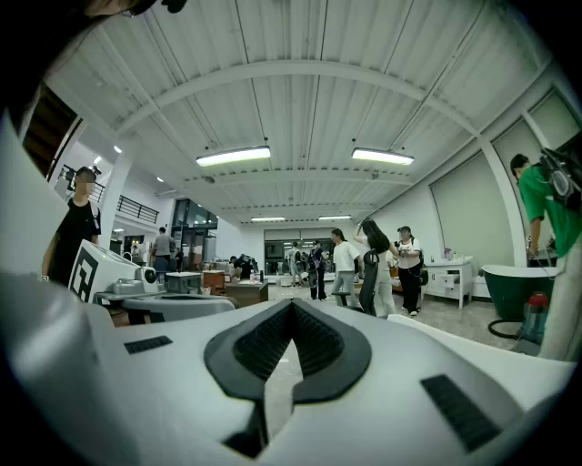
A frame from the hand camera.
- how about point (x=306, y=200), is it farther than 270 cm from the camera
Write 1 for yes and 0 for no.
= 1
- I wonder if point (x=412, y=157) is further away from the camera than point (x=316, y=275). Write 1 for yes and 0 for no.
= 0
- What's the depth of point (x=264, y=293) in this frame (cm)?
= 219
- From the camera, how far is point (x=240, y=251) (cm)?
= 507
- farther from camera: point (x=271, y=249) or point (x=205, y=186)?
= point (x=271, y=249)
- Point (x=264, y=293) and point (x=205, y=186): distance (cm)?
= 292
